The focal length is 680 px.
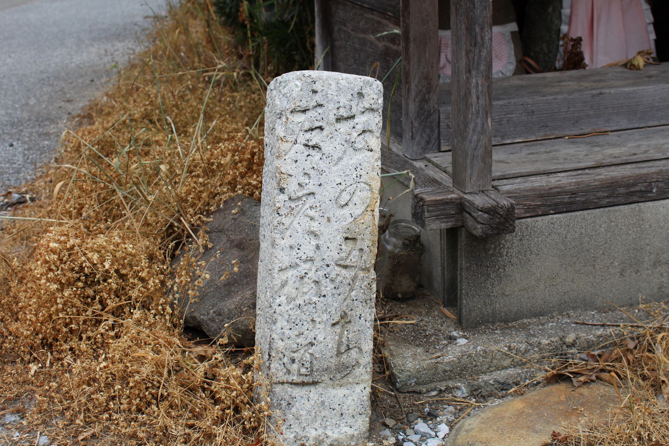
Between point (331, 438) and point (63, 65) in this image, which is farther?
point (63, 65)

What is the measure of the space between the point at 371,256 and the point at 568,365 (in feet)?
3.50

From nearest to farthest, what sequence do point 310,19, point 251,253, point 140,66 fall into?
point 251,253 → point 310,19 → point 140,66

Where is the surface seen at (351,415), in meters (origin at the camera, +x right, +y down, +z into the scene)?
(0.06, 0.64, 2.25)

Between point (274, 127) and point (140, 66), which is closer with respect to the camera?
point (274, 127)

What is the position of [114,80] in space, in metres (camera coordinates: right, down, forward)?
(-2.06, -1.34, 6.35)

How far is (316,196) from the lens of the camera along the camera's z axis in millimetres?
2041

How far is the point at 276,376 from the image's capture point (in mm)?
2174

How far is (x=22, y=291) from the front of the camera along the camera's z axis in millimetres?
2872

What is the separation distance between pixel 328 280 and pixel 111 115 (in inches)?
129

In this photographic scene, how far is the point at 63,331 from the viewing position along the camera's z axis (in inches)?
107

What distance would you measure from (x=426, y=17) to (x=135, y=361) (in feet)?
5.86

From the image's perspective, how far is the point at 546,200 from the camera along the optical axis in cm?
261

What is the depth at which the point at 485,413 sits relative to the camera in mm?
2477

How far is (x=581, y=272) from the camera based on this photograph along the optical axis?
9.12 feet

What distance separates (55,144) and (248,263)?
2894 millimetres

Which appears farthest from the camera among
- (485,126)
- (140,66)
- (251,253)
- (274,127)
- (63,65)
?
(63,65)

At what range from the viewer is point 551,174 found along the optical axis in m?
2.75

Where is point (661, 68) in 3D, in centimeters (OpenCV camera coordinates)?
(173, -82, 360)

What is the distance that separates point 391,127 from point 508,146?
61 cm

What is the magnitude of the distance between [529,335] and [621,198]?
2.14 ft

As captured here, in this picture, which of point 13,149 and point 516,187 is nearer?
point 516,187

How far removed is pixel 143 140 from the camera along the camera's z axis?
406 centimetres
